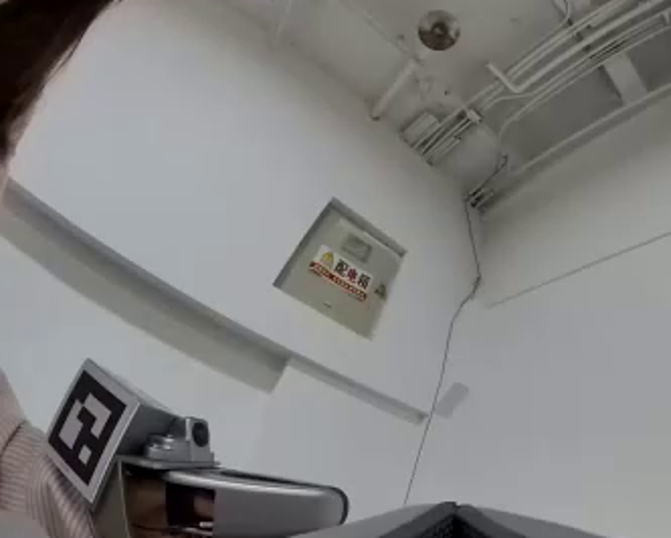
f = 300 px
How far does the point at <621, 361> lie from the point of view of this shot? about 64.4 cm
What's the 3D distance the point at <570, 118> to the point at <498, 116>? about 45.7 cm
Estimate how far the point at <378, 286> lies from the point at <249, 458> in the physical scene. about 93.8 cm
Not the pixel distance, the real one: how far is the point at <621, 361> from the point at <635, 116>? about 150.0 cm
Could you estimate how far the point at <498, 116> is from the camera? about 171.1 cm
